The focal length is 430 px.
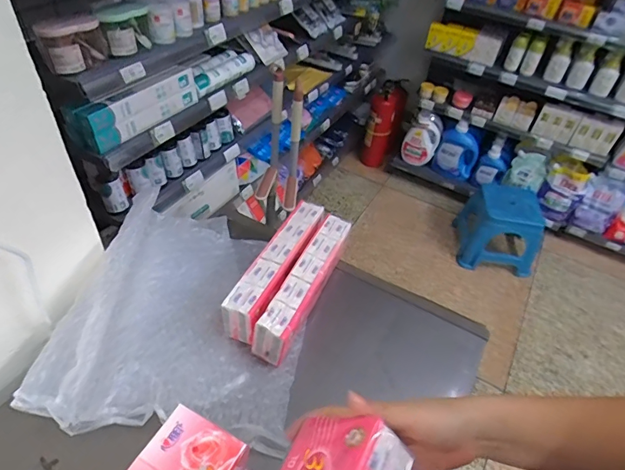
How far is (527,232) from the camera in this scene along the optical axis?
1947 millimetres

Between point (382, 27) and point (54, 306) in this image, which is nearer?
point (54, 306)

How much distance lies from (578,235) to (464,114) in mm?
817

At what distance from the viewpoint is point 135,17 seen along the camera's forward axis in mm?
964

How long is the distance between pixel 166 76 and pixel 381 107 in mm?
1587

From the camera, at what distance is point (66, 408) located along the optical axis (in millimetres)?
525

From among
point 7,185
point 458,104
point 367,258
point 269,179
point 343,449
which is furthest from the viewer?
point 458,104

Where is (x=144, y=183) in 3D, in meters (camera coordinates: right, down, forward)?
(-0.461, -0.140, 1.192)

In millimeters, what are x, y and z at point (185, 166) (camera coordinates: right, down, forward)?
(-381, -205, 1300)

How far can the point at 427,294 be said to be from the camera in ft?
6.310

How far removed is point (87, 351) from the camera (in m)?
0.569

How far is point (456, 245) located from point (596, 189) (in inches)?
27.00

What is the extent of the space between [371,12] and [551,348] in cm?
169.8

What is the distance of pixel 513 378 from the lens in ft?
5.319

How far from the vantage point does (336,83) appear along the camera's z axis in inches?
84.05

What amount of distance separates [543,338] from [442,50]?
143.9cm

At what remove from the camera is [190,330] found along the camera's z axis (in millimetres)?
659

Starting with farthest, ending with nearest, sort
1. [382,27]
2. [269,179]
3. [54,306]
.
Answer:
1. [382,27]
2. [269,179]
3. [54,306]

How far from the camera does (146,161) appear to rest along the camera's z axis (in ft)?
3.848

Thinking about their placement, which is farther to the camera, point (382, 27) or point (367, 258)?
point (382, 27)

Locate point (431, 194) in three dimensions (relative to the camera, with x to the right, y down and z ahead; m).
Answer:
(0.649, -0.222, 2.364)

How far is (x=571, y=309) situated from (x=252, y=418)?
5.851 feet

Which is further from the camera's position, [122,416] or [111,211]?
[111,211]
